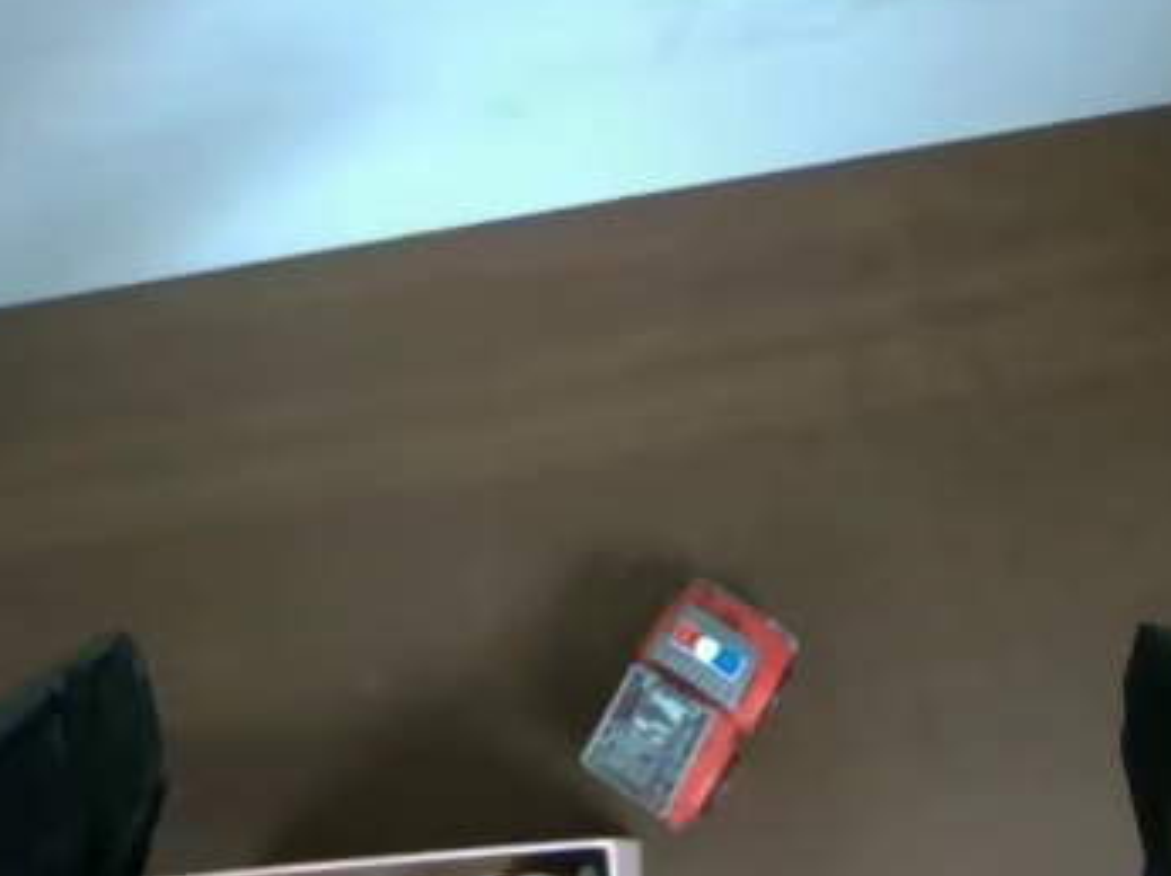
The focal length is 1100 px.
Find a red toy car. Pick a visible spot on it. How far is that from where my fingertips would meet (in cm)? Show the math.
Where the fingertips would meet: pixel (607, 693), depth ≈ 9.5 cm
Red toy car: pixel (705, 678), depth ≈ 44.2 cm
Ahead = object depth - fingertip depth = 44.2 - 9.5 = 34.7 cm
Right of the fingertips ≈ 3.9 cm
Down from the fingertips ≈ 12.1 cm
Distance = √(ahead² + right² + down²) = √(34.7² + 3.9² + 12.1²) = 37.0 cm
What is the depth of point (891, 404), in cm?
56.0
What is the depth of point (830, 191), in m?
0.622
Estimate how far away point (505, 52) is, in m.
0.516
